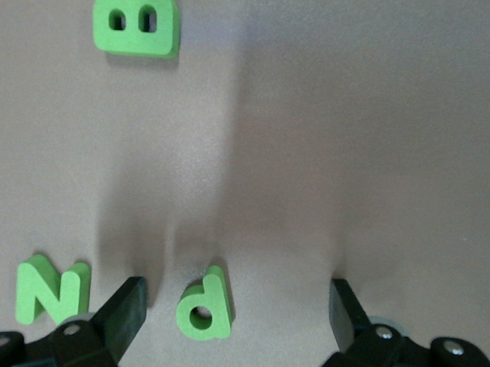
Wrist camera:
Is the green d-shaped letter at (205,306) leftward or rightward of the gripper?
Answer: Left.
